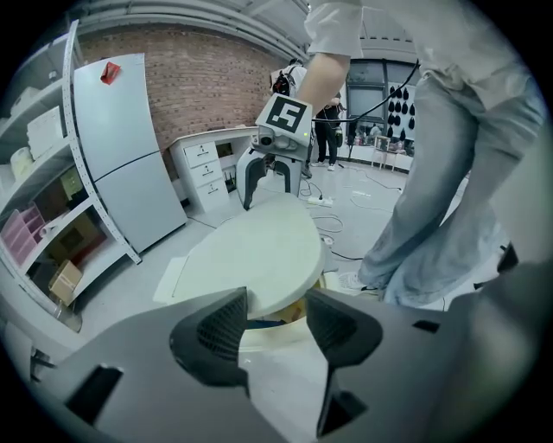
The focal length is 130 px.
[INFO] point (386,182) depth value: 155 cm
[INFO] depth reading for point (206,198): 121 cm
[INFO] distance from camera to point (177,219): 99 cm
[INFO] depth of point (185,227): 108 cm
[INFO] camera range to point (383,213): 96 cm
